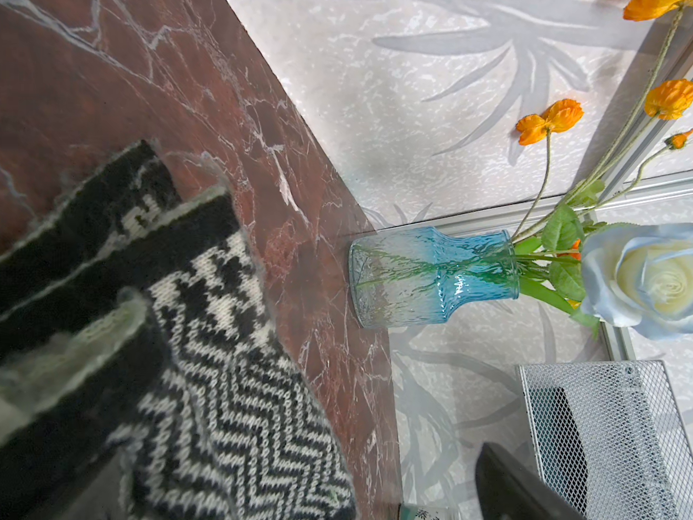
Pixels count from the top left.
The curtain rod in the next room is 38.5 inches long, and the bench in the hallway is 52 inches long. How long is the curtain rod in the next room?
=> 38.5 inches
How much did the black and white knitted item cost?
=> The photo doesn't show a price, so I can't tell what it cost.
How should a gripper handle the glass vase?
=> Grip it gently but securely around the body and keep it upright, since glass can break and the top is heavy with blooms.
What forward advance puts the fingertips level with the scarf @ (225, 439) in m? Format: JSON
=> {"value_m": 0.046}
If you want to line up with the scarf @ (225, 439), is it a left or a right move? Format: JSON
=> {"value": "left"}
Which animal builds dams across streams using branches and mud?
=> Beavers build dams across streams using branches and mud.
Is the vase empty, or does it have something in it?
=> The vase has flowers and their stems in it.
